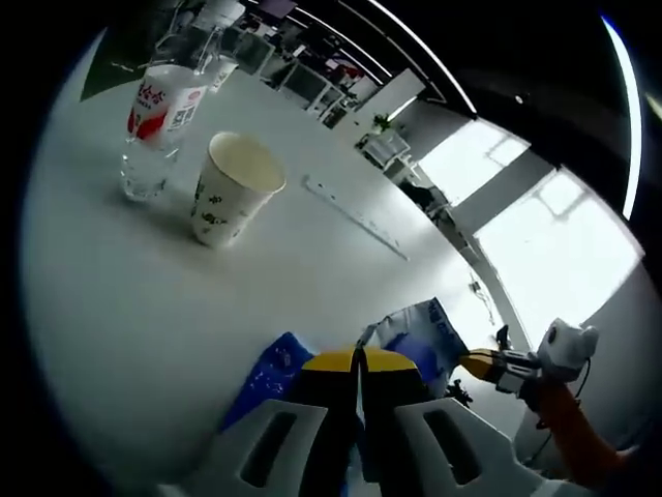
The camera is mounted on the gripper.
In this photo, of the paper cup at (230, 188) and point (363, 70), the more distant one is point (363, 70).
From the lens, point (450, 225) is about 8 feet away.
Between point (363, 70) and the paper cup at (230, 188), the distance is 21 feet.
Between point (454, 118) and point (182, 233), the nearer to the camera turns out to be point (182, 233).
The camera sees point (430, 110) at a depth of 15 feet.
